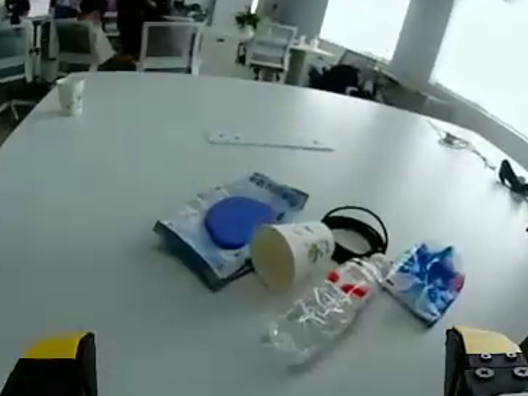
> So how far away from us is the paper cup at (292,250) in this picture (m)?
~0.302 metres.
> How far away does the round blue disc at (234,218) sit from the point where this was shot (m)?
~0.404 metres.
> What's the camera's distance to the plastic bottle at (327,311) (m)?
~0.262 metres.
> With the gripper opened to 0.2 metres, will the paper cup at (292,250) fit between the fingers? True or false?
True.
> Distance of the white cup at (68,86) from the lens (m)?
~0.556 metres.
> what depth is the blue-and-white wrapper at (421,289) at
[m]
~0.330 metres.
